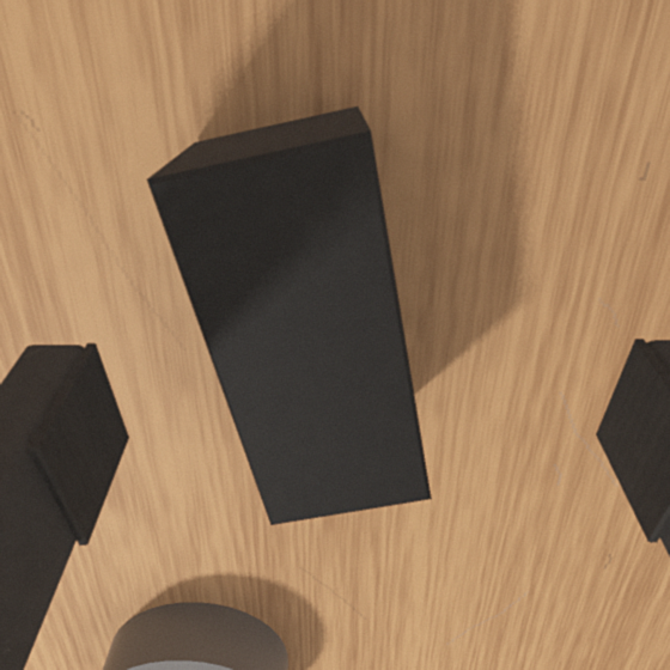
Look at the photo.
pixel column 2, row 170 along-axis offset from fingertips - 4.1 centimetres.
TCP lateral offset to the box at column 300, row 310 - Left: 1.0 centimetres.
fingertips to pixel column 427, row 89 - 6.0 centimetres.
